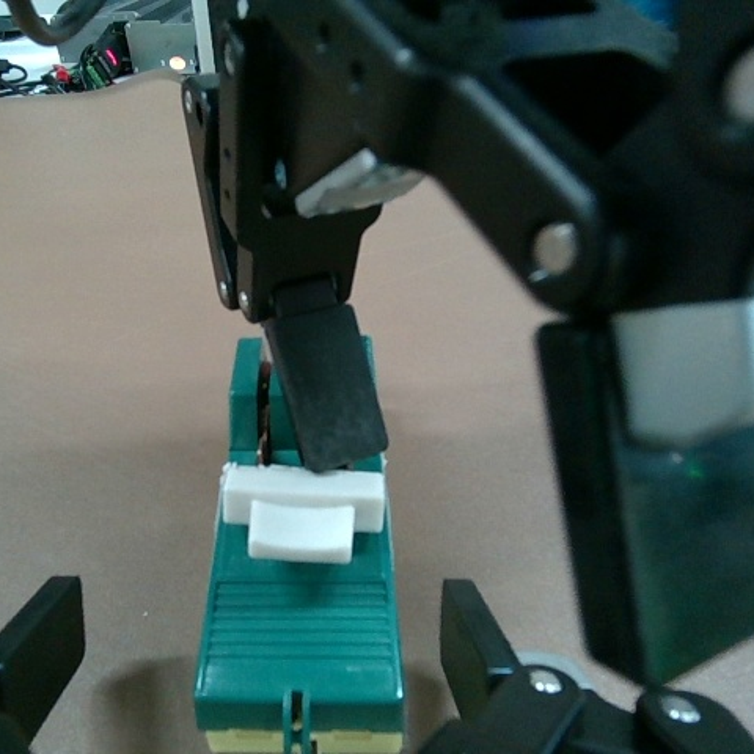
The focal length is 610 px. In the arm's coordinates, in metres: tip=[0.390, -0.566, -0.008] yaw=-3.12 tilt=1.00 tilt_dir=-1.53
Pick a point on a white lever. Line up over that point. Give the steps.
White lever: pixel (302, 509)
Where the gripper would land: (262, 613)
Gap right in the picture: about 0.013 m
Gap up in the picture: about 0.002 m
Picture right, in the arm's axes = (cos(yaw), sin(yaw)) = (cos(-3.12), sin(-3.12)) = (-1.000, -0.022)
Picture up, in the arm's axes = (-sin(yaw), cos(yaw)) = (0.022, -1.000)
Move = gap right * picture right + gap up * picture up = 0.013 * (-1.000, -0.022) + 0.002 * (0.022, -1.000) = (-0.013, -0.002) m
Target = tip + move = (0.390, -0.566) + (-0.013, -0.002) = (0.377, -0.568) m
Length of the move = sqrt((-0.013)^2 + (-0.002)^2) = 0.013 m
Lined up before the move (within 0.02 m)? 0.013 < 0.02, so yes
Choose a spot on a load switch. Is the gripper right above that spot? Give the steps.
Load switch: pixel (299, 605)
Where the gripper would land: (262, 613)
Gap right in the picture: about 0.012 m
Gap up in the picture: about -0.016 m
Picture right, in the arm's axes = (cos(yaw), sin(yaw)) = (cos(-3.12), sin(-3.12)) = (-1.000, -0.022)
Picture up, in the arm's axes = (-sin(yaw), cos(yaw)) = (0.022, -1.000)
Move = gap right * picture right + gap up * picture up = 0.012 * (-1.000, -0.022) + (-0.016) * (0.022, -1.000) = (-0.012, 0.016) m
Target = tip + move = (0.390, -0.566) + (-0.012, 0.016) = (0.378, -0.550) m
Length of the move = sqrt((-0.012)^2 + 0.016^2) = 0.02000 m
Lined up (within 0.02 m)? 0.02000 >= 0.02, so no
